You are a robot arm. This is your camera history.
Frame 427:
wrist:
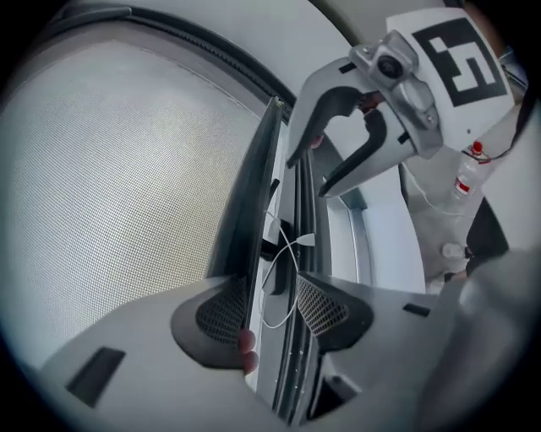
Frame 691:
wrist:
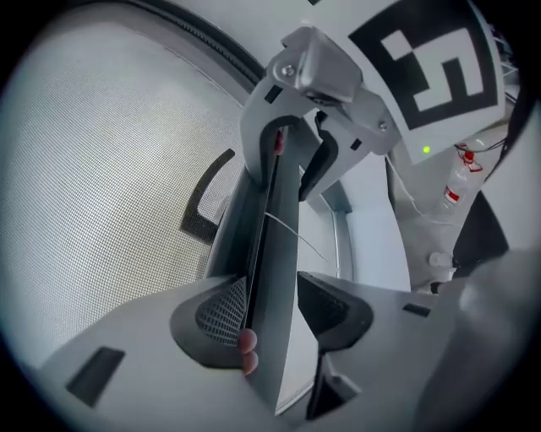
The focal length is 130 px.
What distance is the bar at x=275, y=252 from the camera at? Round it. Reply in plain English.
Estimated at 0.12 m.
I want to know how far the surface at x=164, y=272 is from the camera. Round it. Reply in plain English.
It's 0.11 m away.
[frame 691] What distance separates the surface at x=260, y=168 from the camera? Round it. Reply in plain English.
Roughly 0.12 m from the viewpoint.
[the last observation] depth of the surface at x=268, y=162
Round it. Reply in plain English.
I'd say 0.12 m.
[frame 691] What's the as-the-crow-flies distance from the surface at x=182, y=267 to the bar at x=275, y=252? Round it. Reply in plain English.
roughly 0.11 m
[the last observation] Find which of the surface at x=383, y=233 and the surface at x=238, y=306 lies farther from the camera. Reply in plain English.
The surface at x=383, y=233 is deeper.
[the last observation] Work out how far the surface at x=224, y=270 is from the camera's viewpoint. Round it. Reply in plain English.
Approximately 0.09 m.
